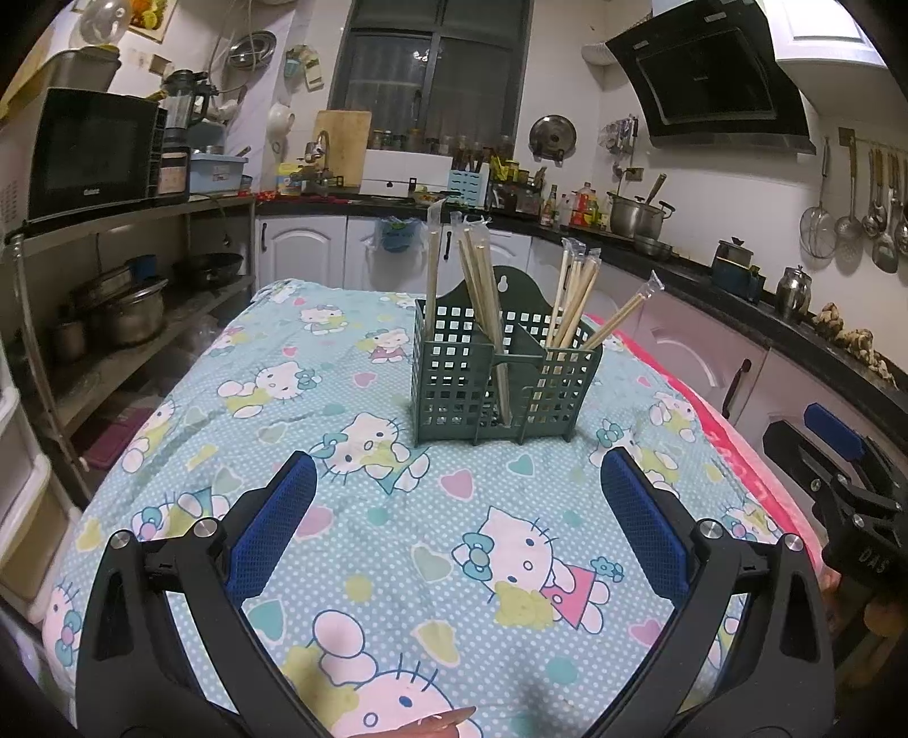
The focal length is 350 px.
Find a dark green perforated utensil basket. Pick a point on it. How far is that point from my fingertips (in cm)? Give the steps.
Where the fingertips would meet: pixel (452, 452), depth ~ 13.1 cm
Dark green perforated utensil basket: pixel (452, 406), depth ~ 32.0 cm
Ahead = object depth - fingertip depth = 32.0 - 13.1 = 18.9 cm
Right of the fingertips ~ -0.1 cm
Down from the fingertips ~ 0.6 cm
Distance = sqrt(ahead**2 + right**2 + down**2) = sqrt(18.9**2 + (-0.1)**2 + 0.6**2) = 18.9 cm
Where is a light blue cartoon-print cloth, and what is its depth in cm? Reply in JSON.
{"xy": [436, 577], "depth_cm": 20.0}
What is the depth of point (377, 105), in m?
1.683
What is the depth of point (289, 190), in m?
1.603
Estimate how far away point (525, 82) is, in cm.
158.8
